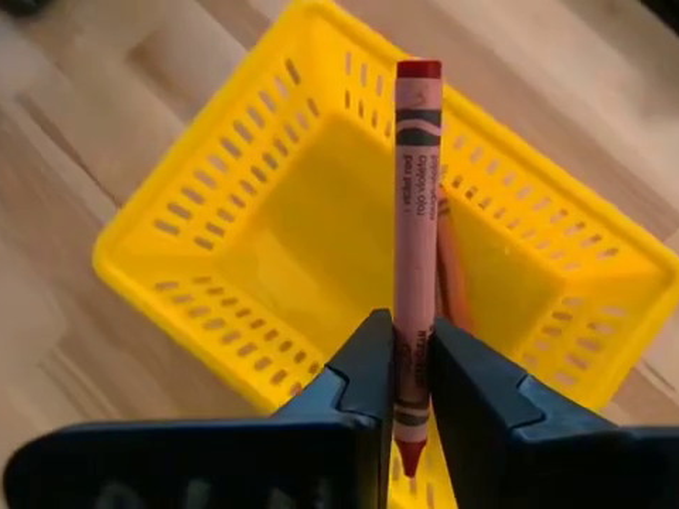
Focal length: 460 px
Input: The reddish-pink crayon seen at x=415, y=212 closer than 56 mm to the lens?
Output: No.
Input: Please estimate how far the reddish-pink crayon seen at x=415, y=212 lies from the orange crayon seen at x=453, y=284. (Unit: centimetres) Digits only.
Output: 11
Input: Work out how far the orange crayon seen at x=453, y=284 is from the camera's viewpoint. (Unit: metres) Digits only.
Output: 0.18
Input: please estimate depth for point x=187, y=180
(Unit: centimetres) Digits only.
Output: 16
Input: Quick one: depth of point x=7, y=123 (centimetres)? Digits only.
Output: 22
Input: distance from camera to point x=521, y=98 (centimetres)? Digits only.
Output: 20
